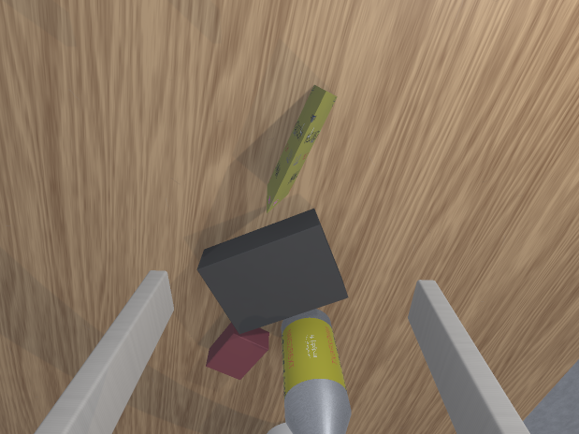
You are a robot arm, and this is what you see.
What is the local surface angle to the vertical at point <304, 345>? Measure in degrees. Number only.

0

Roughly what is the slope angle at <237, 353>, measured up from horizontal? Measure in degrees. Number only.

0

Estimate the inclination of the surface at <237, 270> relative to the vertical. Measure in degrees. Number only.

90

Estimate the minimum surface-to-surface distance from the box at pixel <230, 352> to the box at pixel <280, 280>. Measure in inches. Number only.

0.4

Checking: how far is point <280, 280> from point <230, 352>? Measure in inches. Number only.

4.6

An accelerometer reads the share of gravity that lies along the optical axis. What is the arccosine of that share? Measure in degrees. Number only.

27

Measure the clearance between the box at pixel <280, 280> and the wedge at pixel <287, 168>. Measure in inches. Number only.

0.9

